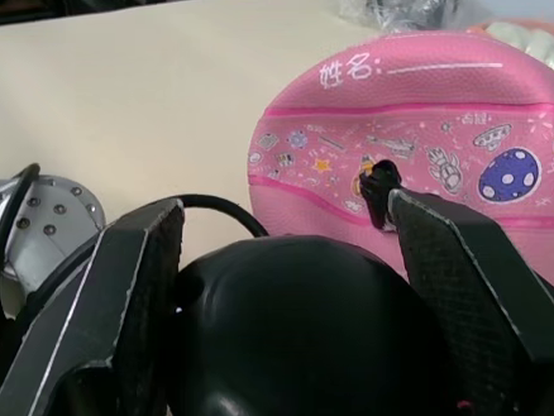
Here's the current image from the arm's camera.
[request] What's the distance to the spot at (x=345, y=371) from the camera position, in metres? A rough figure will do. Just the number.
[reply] 0.07
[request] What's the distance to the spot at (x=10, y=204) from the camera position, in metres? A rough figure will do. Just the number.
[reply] 0.21
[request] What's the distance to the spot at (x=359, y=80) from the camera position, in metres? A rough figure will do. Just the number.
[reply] 0.24
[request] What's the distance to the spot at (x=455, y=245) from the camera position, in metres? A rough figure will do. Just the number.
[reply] 0.07
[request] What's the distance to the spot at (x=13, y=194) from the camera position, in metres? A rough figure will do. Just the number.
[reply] 0.21
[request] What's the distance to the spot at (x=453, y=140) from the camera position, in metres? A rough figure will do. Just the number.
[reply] 0.24
